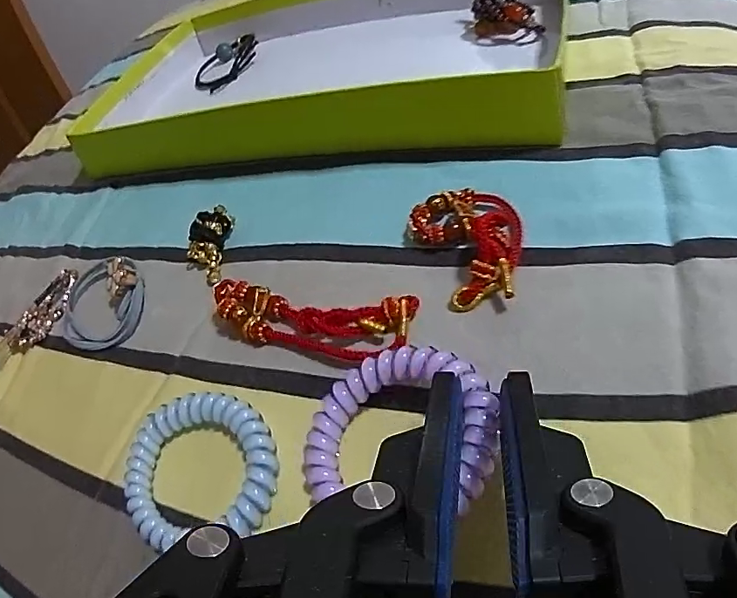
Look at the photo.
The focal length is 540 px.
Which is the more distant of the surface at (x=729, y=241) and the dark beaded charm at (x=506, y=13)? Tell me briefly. The dark beaded charm at (x=506, y=13), I'd say.
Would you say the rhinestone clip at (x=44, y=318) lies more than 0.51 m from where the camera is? no
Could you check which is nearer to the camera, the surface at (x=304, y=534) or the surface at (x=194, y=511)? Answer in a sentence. The surface at (x=304, y=534) is nearer.
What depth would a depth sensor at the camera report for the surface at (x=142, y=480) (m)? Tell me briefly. About 0.150 m.
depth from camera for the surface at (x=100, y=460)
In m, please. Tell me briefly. About 0.167 m from the camera.
